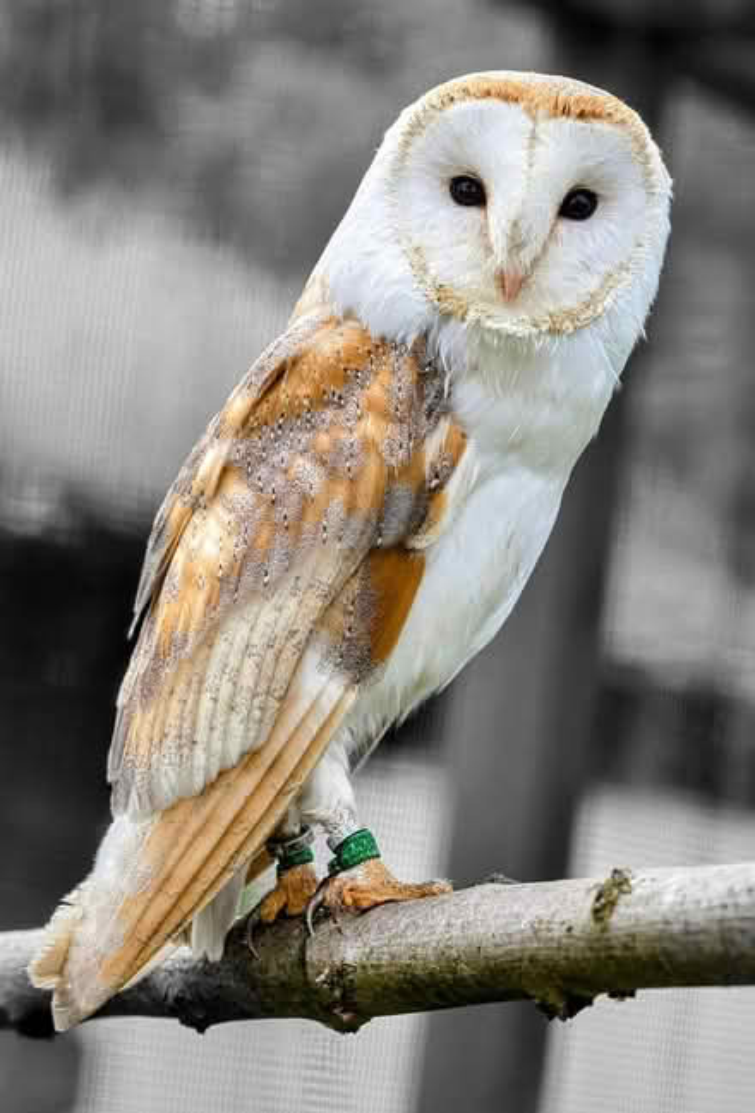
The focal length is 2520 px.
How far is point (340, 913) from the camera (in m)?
0.766
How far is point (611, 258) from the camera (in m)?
0.812
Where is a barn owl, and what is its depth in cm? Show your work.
Position in the image: (368, 511)
Endpoints: (66, 1026), (587, 86)
Span in pixels = √((587 - 66)² + (1026 - 86)²) = 1075 px
True span ≈ 34.0 cm
Depth = focal length × true span / span in pixels = 2520 × 34.0 / 1075 = 79.7 cm
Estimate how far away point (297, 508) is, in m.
0.793
